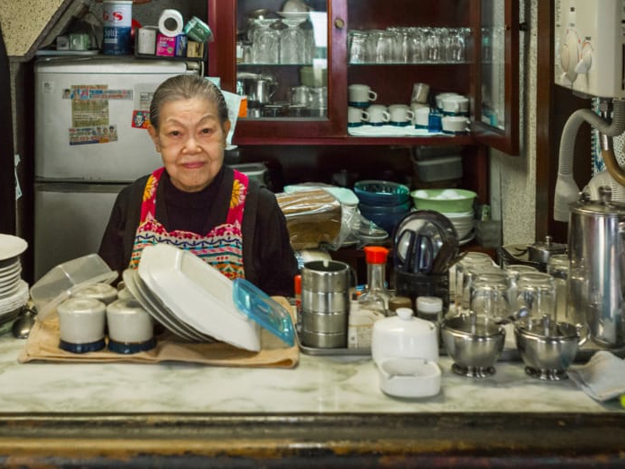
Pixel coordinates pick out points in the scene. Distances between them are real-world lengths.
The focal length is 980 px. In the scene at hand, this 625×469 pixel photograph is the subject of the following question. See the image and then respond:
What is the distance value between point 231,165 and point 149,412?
3.49 metres

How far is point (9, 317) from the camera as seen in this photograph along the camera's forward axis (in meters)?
2.27

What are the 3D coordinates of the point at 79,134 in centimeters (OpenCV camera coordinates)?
(-109, -47, 451)

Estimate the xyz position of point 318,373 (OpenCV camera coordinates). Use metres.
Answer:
(0.01, 0.29, 2.03)

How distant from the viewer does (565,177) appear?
141 inches

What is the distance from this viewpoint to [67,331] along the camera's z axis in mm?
2076

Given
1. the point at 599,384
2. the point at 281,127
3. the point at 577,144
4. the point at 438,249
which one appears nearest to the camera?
the point at 599,384

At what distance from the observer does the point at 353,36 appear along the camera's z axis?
5.13 meters

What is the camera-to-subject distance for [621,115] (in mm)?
3201

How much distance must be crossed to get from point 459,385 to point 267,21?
335cm

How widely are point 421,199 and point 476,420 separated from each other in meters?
3.34

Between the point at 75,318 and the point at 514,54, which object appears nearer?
the point at 75,318

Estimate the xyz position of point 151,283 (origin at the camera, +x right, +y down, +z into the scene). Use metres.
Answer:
(-0.33, 0.10, 2.02)

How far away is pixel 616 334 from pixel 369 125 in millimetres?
3079

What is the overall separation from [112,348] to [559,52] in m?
2.02

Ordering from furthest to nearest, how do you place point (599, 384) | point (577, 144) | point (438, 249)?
point (577, 144) > point (438, 249) > point (599, 384)

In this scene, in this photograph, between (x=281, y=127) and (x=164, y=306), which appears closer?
(x=164, y=306)

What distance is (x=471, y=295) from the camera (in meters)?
2.20

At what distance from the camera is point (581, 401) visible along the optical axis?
75.2 inches

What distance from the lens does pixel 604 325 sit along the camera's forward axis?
7.11 feet

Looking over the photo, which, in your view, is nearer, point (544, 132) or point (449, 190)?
point (544, 132)

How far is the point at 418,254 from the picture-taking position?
2.30m

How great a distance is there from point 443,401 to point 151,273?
641 millimetres
